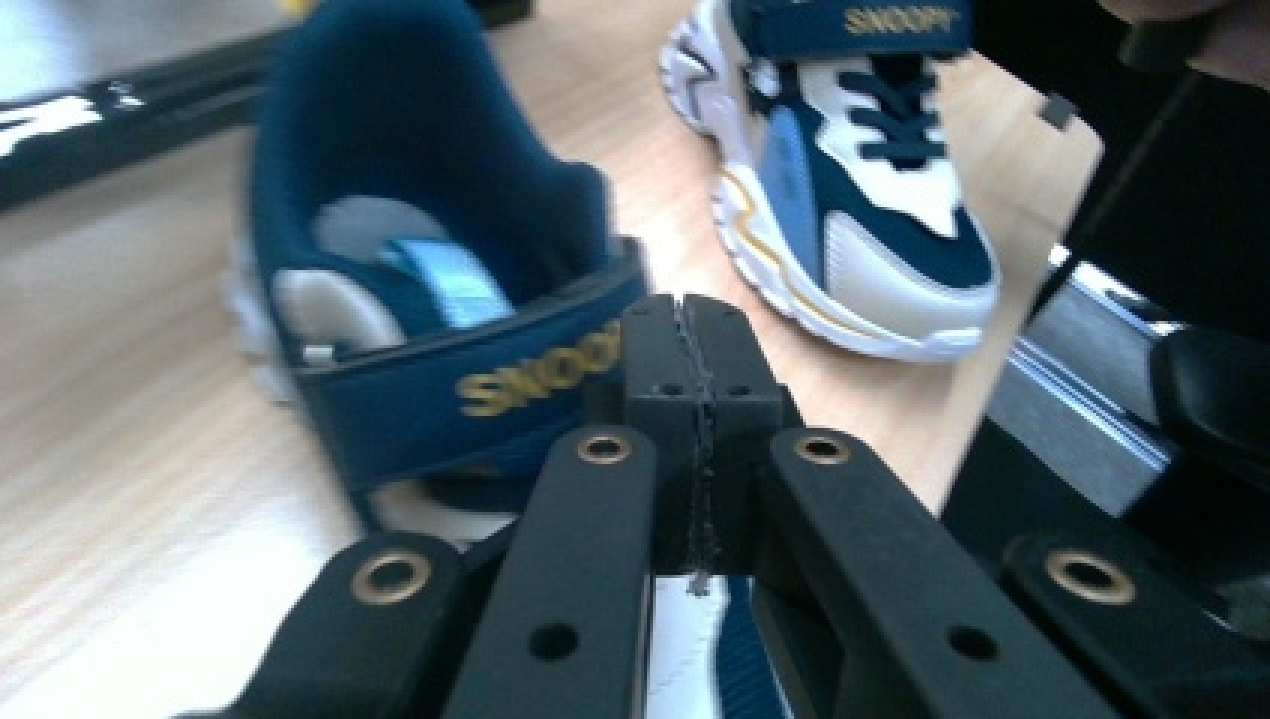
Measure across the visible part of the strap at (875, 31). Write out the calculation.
Actual size ≈ 8.1 cm
Opposite edges: (750, 31), (971, 31)
Size in pixels = 971 - 750 = 221 px
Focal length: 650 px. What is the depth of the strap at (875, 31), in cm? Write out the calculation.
Depth = focal length · actual size / size in pixels = 650 · 8.1 / 221 = 23.8 cm
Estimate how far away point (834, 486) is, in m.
0.07
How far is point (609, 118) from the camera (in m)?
0.30
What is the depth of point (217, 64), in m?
0.23
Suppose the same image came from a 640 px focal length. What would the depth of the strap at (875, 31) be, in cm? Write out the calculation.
Depth = focal length · actual size / size in pixels = 640 · 8.1 / 221 = 23.5 cm
